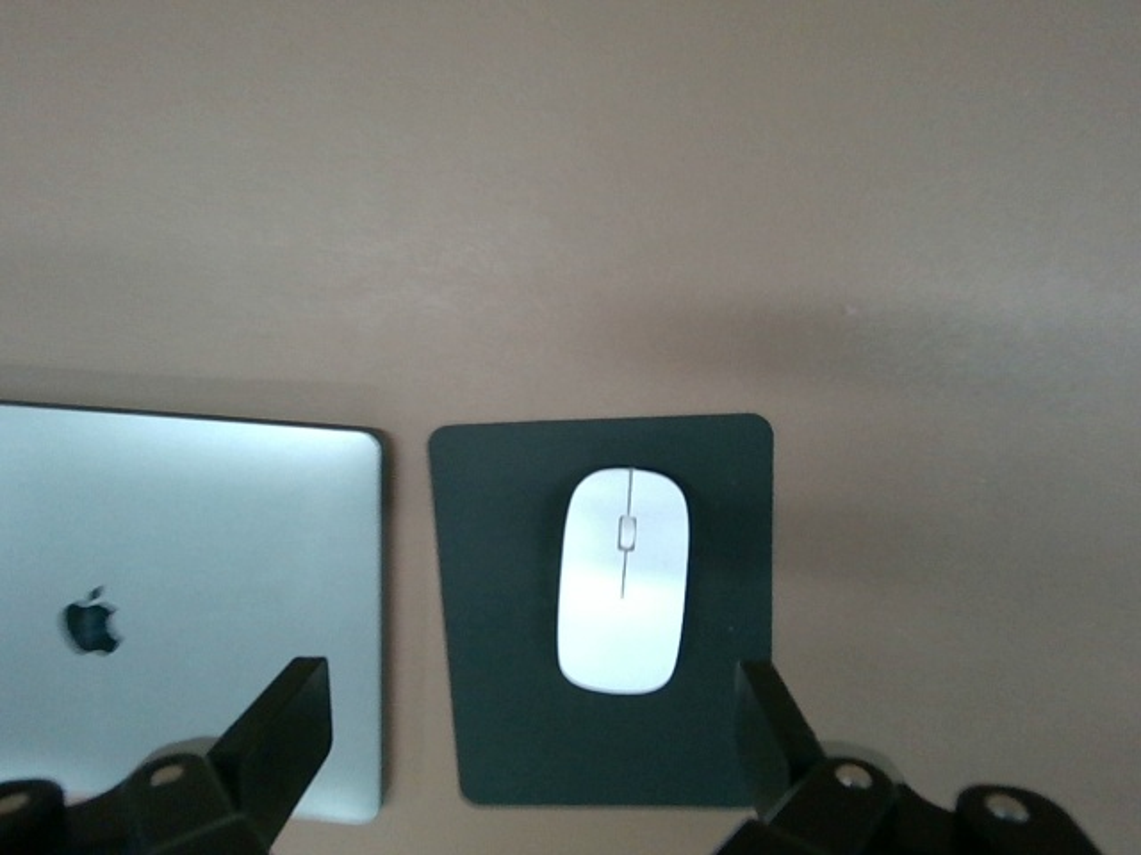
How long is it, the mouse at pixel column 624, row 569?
About 11.3 centimeters.
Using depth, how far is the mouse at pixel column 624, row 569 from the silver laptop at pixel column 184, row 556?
About 21.8 centimeters.
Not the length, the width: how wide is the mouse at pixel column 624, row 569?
About 5.8 centimeters.
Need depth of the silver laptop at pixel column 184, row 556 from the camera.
About 34.1 centimeters.
